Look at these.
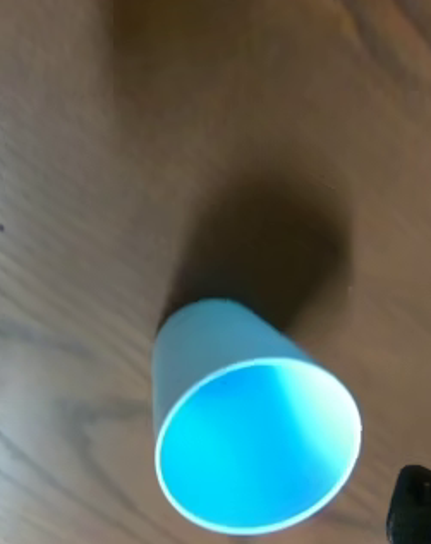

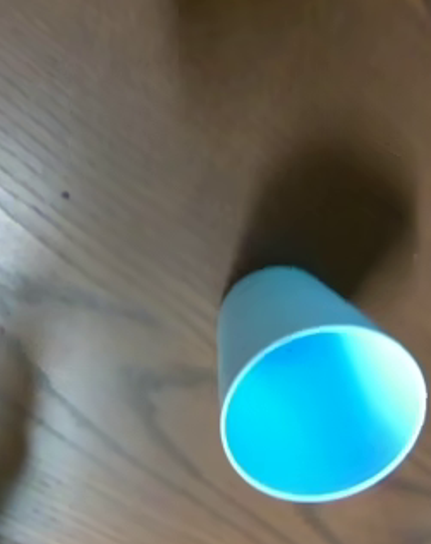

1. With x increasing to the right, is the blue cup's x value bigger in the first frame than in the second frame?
No.
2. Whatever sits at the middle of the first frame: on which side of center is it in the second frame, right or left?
Right.
